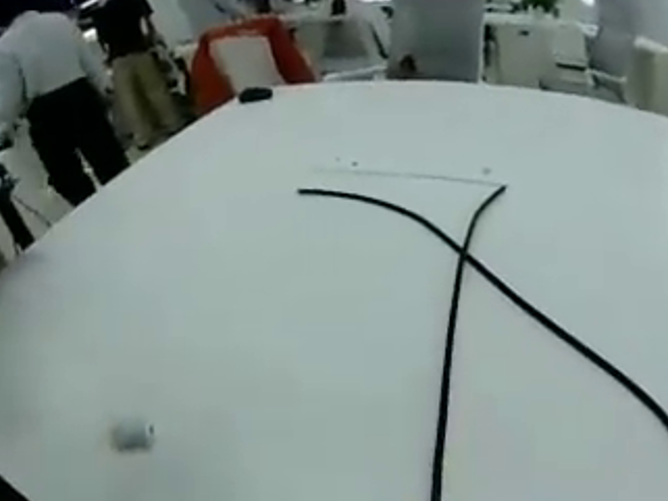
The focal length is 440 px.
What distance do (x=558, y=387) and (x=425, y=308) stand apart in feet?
0.457

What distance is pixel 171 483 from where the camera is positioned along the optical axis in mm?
262

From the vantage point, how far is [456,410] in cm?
29.5

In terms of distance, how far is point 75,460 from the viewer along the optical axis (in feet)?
0.920

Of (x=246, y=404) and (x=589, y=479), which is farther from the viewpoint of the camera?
(x=246, y=404)

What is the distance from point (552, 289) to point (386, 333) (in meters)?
0.177

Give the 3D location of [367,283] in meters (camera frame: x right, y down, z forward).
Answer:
(0.032, 0.032, 0.427)

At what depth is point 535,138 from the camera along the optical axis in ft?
2.340

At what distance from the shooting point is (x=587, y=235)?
0.459m

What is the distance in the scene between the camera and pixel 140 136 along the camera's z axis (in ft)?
11.845

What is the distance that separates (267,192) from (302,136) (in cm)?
23.7

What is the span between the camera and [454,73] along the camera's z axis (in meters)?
1.391

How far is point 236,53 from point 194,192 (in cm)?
184.4

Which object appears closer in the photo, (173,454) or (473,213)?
(173,454)

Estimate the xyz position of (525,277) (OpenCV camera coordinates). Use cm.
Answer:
(19.2, 1.8, 40.9)

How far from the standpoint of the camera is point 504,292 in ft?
1.290

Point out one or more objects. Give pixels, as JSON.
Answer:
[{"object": "small grey cable gland", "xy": [130, 435]}, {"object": "black cable", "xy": [448, 346]}]

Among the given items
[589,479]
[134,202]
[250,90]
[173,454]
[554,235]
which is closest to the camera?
[589,479]
